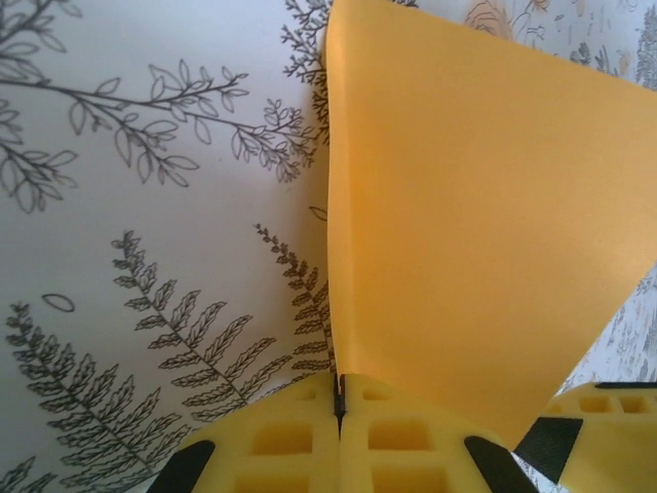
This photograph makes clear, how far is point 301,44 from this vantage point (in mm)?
93

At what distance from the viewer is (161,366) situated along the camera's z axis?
0.268ft

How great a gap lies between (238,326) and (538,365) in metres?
0.082

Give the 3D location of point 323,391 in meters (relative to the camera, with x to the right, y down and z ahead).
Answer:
(-0.002, 0.029, 0.080)

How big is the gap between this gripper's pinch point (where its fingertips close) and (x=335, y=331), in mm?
19

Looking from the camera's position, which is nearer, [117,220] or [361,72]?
[117,220]

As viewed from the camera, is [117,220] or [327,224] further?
[327,224]

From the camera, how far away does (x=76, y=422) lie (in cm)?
7.3

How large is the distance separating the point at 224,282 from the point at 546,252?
0.083 m

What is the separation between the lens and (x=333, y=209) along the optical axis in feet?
0.338

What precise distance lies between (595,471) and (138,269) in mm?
163

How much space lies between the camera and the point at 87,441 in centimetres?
7.4

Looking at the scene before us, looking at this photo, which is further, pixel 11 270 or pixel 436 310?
pixel 436 310

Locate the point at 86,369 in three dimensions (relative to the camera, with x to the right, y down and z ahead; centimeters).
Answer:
(-4.5, 2.2, 7.2)

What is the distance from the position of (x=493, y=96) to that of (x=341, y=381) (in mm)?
78

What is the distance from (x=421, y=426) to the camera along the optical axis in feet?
0.226

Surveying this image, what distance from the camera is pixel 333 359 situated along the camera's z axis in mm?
116

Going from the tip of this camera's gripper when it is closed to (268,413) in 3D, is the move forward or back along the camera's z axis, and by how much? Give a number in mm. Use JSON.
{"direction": "back", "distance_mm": 23}

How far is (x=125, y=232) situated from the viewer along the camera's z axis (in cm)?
7.4

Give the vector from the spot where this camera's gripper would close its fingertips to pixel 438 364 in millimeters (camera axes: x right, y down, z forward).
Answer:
(28, -2, 17)

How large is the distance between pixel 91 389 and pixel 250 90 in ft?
0.221

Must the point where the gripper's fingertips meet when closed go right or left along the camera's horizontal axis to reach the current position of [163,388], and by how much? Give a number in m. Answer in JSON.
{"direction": "left", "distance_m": 0.037}

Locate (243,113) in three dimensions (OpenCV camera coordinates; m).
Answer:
(-0.019, -0.029, 0.086)

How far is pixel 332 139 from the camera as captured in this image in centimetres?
10.1
